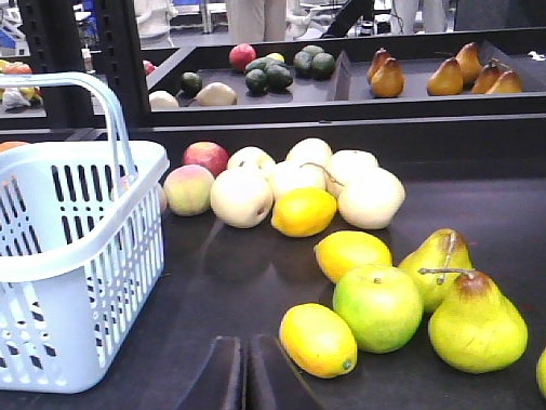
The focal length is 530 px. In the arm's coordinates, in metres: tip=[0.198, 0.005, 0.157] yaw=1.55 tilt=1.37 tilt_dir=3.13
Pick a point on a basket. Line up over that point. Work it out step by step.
Basket: pixel (7, 325)
Spot straight below the gripper: below the image
Gap right in the image ≈ -0.191 m
Gap up in the image ≈ 0.247 m
Image right, in the arm's axes = (cos(yaw), sin(yaw)) = (cos(1.55), sin(1.55)) = (0.021, 1.000)
Image up, in the arm's axes = (-sin(yaw), cos(yaw)) = (-1.000, 0.021)
Move = gap right * image right + gap up * image up = -0.191 * (0.021, 1.000) + 0.247 * (-1.000, 0.021) = (-0.251, -0.186) m
Goal = tip + move = (0.198, 0.005) + (-0.251, -0.186) = (-0.053, -0.181) m
Length of the move = sqrt((-0.251)^2 + (-0.186)^2) = 0.312 m
Lined up before moving (within 0.02 m)? 0.312 >= 0.02, so no
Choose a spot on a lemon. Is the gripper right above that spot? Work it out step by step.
Lemon: pixel (316, 340)
Spot straight below the gripper: below the image
Gap right in the image ≈ 0.062 m
Gap up in the image ≈ 0.253 m
Image right, in the arm's axes = (cos(yaw), sin(yaw)) = (cos(1.55), sin(1.55)) = (0.021, 1.000)
Image up, in the arm's axes = (-sin(yaw), cos(yaw)) = (-1.000, 0.021)
Move = gap right * image right + gap up * image up = 0.062 * (0.021, 1.000) + 0.253 * (-1.000, 0.021) = (-0.252, 0.067) m
Goal = tip + move = (0.198, 0.005) + (-0.252, 0.067) = (-0.054, 0.072) m
Length of the move = sqrt((-0.252)^2 + 0.067^2) = 0.261 m
Lined up (within 0.02 m)? 0.261 >= 0.02, so no
